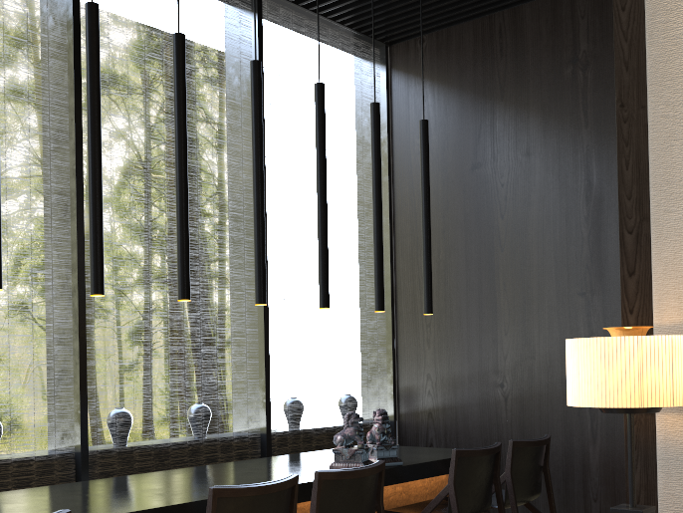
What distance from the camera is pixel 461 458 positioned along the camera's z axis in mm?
4381

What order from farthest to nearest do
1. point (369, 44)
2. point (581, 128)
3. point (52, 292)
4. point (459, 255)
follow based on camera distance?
point (369, 44) → point (459, 255) → point (581, 128) → point (52, 292)

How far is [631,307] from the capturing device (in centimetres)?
298

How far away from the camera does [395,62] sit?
7592mm

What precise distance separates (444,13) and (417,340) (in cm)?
255

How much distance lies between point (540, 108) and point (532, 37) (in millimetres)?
540

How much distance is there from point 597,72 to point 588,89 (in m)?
0.13

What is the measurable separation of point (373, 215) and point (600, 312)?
1.94 m

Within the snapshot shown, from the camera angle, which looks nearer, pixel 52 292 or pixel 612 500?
pixel 52 292

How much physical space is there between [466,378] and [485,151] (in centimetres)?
176

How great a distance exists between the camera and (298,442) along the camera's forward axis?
6413mm

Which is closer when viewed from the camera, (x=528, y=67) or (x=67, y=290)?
(x=67, y=290)

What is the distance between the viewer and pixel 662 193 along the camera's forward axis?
2.97 m

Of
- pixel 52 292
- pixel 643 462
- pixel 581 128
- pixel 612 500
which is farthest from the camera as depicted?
pixel 581 128

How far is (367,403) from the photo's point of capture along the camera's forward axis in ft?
24.3

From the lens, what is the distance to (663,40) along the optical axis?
3.02m

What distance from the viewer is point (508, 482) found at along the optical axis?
15.6 feet

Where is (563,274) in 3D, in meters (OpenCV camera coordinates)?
(1.61, 0.13, 6.43)

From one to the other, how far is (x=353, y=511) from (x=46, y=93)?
301 cm

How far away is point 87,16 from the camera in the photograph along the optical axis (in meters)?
3.93

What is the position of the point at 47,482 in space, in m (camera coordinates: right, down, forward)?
(-1.65, 1.26, 4.84)

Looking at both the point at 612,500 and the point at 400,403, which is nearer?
the point at 612,500

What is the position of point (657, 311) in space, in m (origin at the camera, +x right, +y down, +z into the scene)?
(1.05, 0.18, 2.94)
